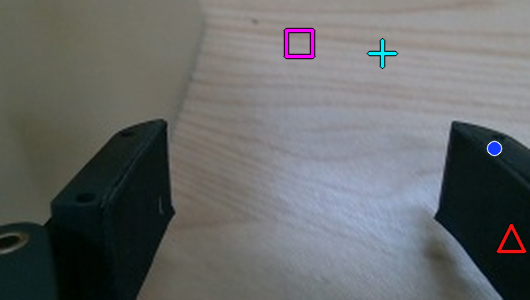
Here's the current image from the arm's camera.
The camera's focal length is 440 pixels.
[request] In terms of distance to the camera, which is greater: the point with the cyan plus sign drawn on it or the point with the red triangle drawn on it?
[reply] point with the cyan plus sign drawn on it
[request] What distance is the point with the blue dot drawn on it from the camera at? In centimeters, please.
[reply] 8.1
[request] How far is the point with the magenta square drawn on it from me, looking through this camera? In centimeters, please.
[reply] 15.0
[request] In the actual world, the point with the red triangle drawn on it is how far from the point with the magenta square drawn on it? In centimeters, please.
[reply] 9.7
